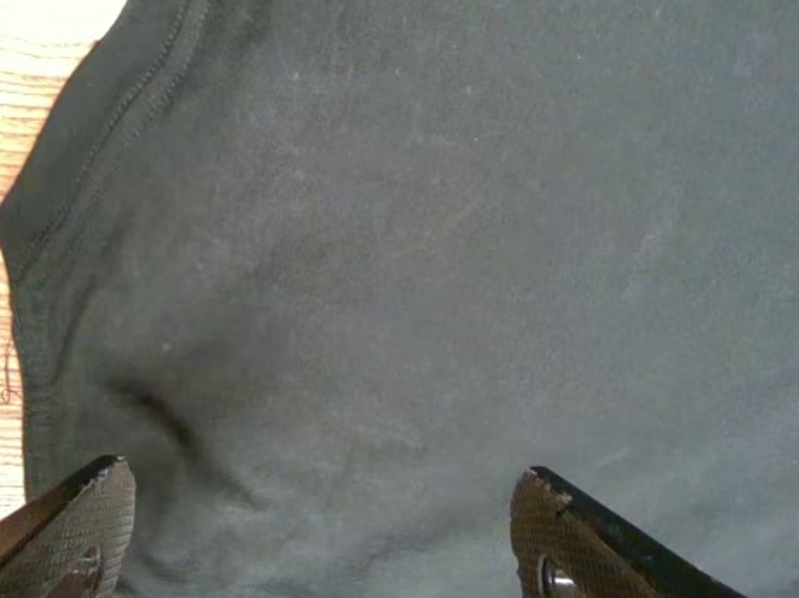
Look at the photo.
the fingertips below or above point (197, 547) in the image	above
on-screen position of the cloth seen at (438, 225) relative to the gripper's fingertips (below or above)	above
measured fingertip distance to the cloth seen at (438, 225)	15.0 centimetres
